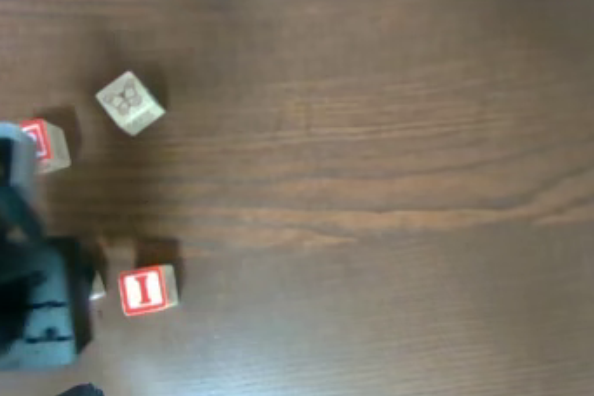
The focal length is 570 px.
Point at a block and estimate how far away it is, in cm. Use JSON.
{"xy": [131, 107], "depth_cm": 40.0}
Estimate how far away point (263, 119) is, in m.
0.436
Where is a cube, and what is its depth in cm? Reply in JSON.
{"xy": [54, 159], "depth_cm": 40.2}
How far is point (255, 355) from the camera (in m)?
0.424
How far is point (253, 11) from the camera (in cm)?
44.1
